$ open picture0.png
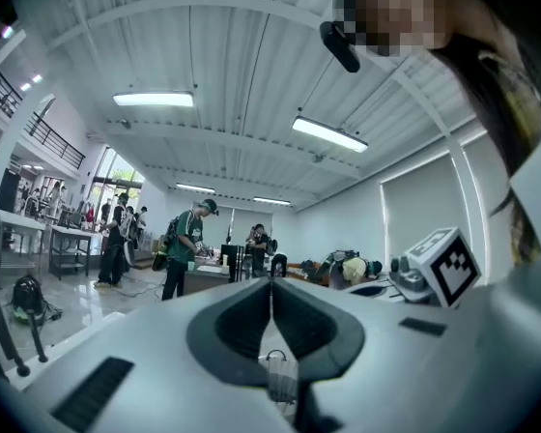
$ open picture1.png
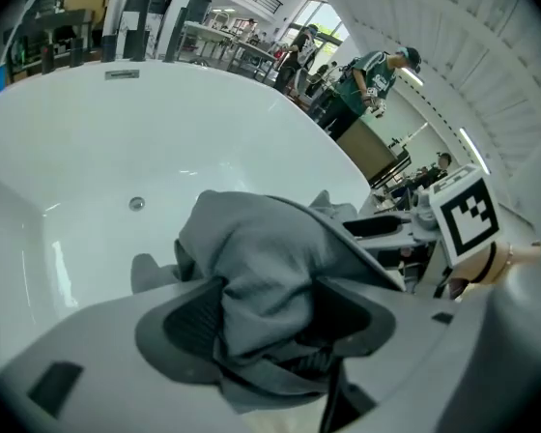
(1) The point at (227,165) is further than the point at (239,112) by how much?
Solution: ~0.2 metres
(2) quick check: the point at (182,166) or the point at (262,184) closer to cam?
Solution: the point at (182,166)
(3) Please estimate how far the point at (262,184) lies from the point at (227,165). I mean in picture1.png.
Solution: ~0.2 metres
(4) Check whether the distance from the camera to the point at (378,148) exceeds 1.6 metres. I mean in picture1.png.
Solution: no
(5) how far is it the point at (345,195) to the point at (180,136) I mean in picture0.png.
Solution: ~3.9 metres
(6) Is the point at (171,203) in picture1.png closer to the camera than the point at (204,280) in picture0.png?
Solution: yes
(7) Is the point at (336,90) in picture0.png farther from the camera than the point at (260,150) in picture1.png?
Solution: yes
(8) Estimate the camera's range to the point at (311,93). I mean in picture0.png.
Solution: ~1.4 metres
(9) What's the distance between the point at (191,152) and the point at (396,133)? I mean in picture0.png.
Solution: ~3.9 metres
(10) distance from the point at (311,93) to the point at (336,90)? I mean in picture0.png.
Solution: ~0.3 metres
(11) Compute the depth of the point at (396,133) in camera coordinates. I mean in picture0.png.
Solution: ~1.7 metres
